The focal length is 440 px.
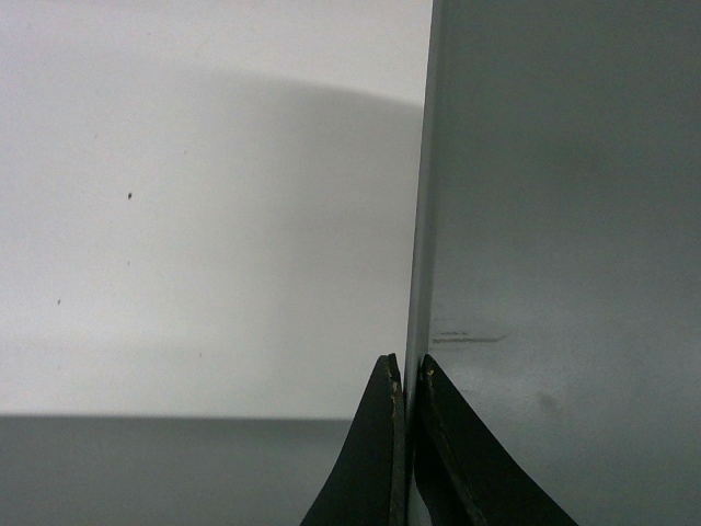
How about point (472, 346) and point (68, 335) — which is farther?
point (68, 335)

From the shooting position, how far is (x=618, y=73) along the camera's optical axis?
0.133m

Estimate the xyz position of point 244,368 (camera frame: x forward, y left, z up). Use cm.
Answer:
(22.5, 5.9, -4.9)

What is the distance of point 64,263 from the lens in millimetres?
224

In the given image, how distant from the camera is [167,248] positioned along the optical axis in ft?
0.773

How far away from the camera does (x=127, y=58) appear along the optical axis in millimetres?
273

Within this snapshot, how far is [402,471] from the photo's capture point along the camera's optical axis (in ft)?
0.223

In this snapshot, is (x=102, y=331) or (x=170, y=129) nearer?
(x=102, y=331)

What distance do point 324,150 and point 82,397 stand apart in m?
0.187

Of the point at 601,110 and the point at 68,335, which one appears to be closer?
the point at 601,110

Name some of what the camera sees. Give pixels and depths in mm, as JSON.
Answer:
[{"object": "tray", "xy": [570, 219], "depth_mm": 119}]

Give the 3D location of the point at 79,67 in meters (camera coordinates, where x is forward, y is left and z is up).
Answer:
(0.264, 0.169, 0.123)

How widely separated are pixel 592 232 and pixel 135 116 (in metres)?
0.253

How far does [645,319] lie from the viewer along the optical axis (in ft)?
0.394

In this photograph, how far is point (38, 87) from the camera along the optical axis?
254 millimetres

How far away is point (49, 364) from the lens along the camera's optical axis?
215 mm

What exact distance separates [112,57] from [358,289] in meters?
0.209

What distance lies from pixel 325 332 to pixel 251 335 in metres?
0.039
